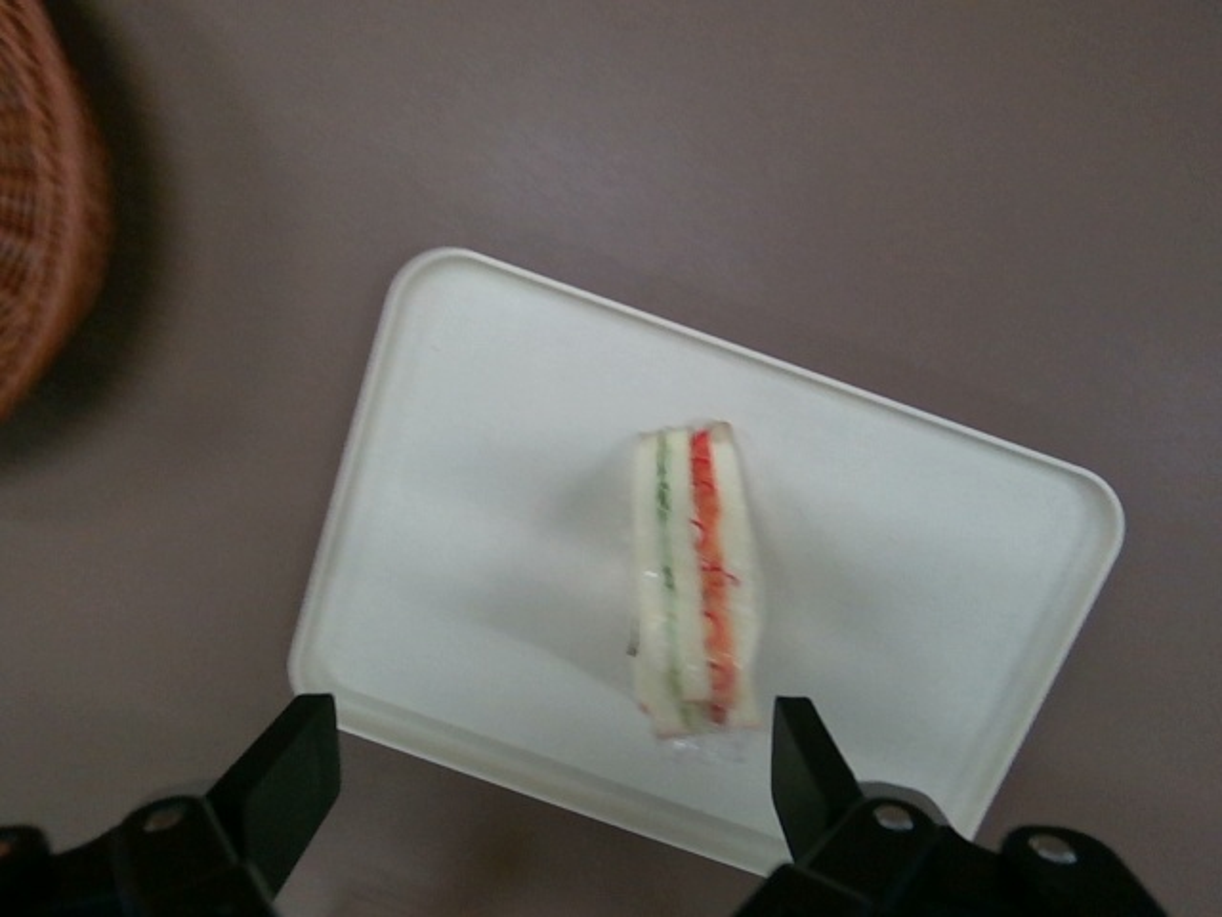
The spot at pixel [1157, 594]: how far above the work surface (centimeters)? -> 0.0
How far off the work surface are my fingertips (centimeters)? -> 21.9
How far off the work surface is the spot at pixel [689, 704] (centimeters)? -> 9.6
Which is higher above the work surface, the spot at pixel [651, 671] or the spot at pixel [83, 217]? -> spot at pixel [651, 671]
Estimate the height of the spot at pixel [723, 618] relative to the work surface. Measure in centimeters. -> 7.2
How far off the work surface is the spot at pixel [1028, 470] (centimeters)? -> 0.0
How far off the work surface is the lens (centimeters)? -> 36.9
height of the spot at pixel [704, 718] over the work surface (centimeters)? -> 9.9
